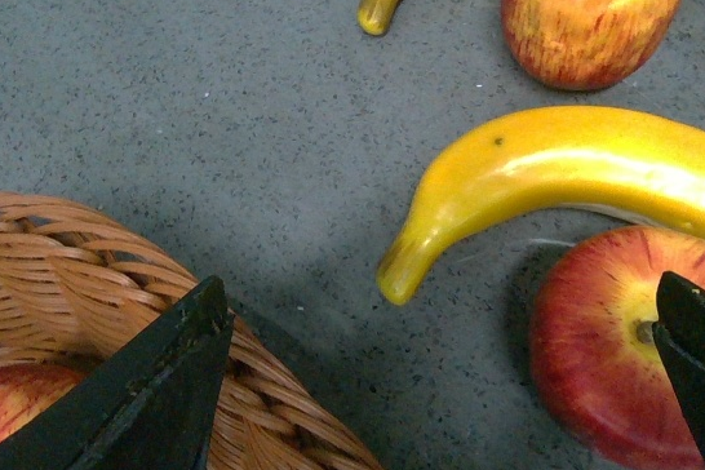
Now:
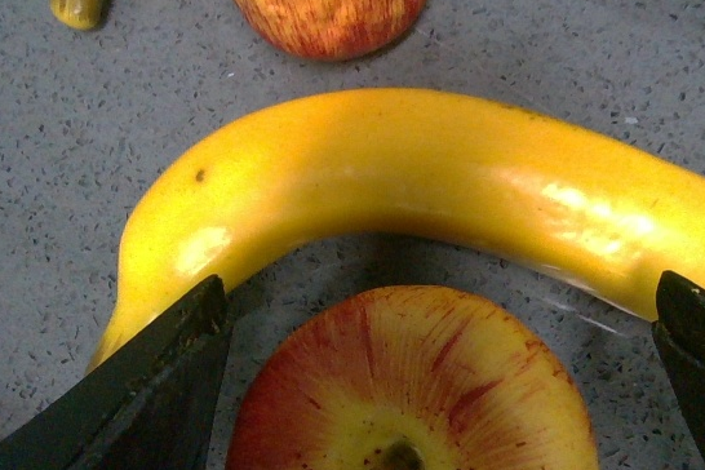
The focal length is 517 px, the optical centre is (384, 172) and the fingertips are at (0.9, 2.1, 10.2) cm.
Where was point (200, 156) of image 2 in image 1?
[496, 130]
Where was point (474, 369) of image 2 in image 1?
out of view
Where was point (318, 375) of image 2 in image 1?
[613, 261]
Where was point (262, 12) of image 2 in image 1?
[544, 44]
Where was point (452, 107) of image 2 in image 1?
[677, 130]
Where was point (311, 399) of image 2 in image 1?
[609, 274]
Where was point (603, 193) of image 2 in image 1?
out of view
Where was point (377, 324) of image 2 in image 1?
[653, 239]
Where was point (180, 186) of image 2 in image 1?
[482, 146]
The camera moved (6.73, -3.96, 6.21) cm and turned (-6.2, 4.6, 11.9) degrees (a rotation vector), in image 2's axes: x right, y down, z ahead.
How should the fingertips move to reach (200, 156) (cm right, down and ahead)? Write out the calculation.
Match in image 1: (496, 130)
Lens distortion: small
Corrected for the turn = (496, 130) rotated by (6.2, -4.6, -11.9) degrees = (438, 56)
Disparity in x = 438 − 200 = 238 px
Pixels from centre = 438 − 384 = 54 px
Depth = (focal length × move right − pixels from centre × move ahead) / disparity = (517 × 6.73 − 54 × 6.21) / 238 = (3479.41 − 335.34) / 238 = 3144.07 / 238 = 13.2 cm
Right of the camera = (x − centre x) × depth / focal length = (200 − 384) × 13.2 / 517 = -4.7 cm
Down from the camera = (y − centre y) × depth / focal length = (156 − 172) × 13.2 / 517 = -0.4 cm
Offset = (right, down, depth) − fingertips = (-4.7, -0.4, 13.2) − (0.9, 2.1, 10.2) = (-5.6, -2.5, 3.0) cm
Between the fingers? no
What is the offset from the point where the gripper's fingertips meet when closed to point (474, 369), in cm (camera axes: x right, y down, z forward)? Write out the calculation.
Match in image 1: out of view, so can't triangulate
Depth ≈ 8.6 cm
Right of the camera = (x − centre x) × depth / focal length = (474 − 384) × 8.6 / 517 = 1.5 cm
Down from the camera = (y − centre y) × depth / focal length = (369 − 172) × 8.6 / 517 = 3.3 cm
Offset = (right, down, depth) − fingertips = (1.5, 3.3, 8.6) − (0.9, 2.1, 10.2) = (0.6, 1.2, -1.6) cm
Between the fingers? yes
